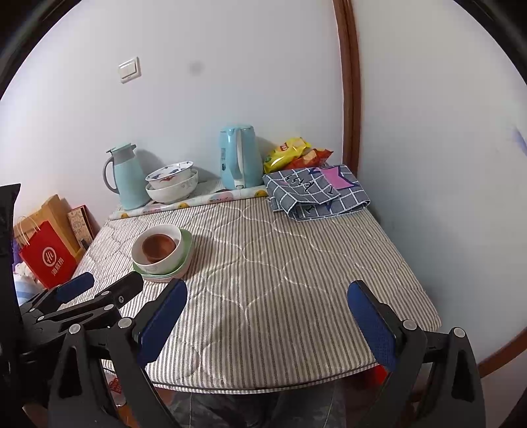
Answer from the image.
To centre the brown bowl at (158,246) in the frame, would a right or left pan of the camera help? left
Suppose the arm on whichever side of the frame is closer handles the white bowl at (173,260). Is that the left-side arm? yes
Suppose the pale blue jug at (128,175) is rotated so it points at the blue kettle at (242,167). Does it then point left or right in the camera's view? right
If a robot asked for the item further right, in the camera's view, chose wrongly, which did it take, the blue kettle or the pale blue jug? the pale blue jug
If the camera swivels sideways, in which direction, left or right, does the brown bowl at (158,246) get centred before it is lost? left
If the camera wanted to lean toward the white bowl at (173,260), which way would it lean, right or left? left
